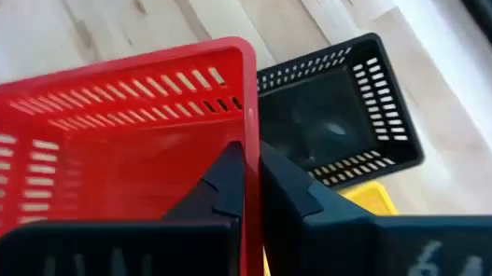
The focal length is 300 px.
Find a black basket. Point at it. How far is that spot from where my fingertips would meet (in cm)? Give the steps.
Where the fingertips would meet: at (255, 160), depth: about 10.9 cm
Black basket: at (335, 121), depth: about 30.0 cm
Ahead = object depth - fingertip depth = 30.0 - 10.9 = 19.1 cm
Right of the fingertips: about 9.8 cm
Down from the fingertips: about -0.6 cm
Distance = sqrt(ahead^2 + right^2 + down^2) = sqrt(19.1^2 + 9.8^2 + (-0.6)^2) = 21.5 cm
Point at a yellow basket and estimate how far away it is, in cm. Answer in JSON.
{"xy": [369, 195], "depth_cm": 24.6}
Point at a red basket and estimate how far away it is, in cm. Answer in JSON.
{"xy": [89, 142], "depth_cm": 17.6}
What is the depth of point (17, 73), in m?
0.336
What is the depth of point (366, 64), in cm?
27.1
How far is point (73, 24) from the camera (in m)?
0.333
